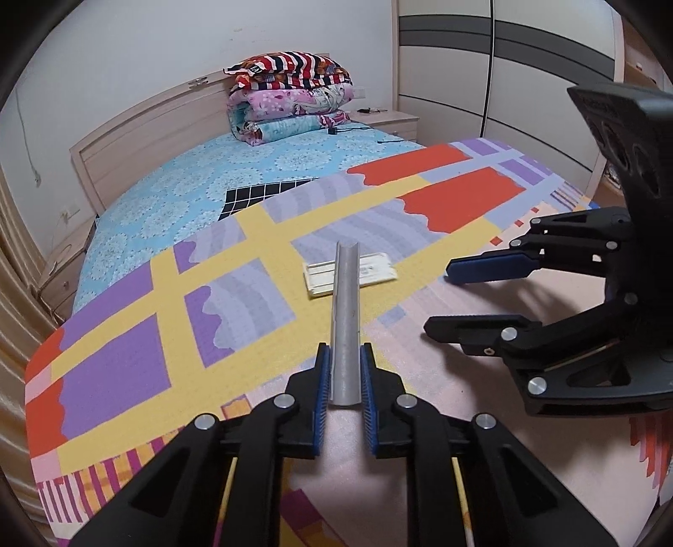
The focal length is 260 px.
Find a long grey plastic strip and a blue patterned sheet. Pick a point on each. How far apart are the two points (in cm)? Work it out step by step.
Long grey plastic strip: pixel (344, 386), depth ≈ 11.4 cm
Blue patterned sheet: pixel (181, 198), depth ≈ 82.1 cm
Difference across the image ≈ 75.1 cm
Depth difference = 82.1 - 11.4 = 70.7 cm
Straight-line distance = √(difference across the image² + depth difference²) = √(75.1² + 70.7²) = 103.1 cm
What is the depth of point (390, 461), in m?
0.098
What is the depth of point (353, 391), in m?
0.113
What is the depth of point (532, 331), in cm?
8.3
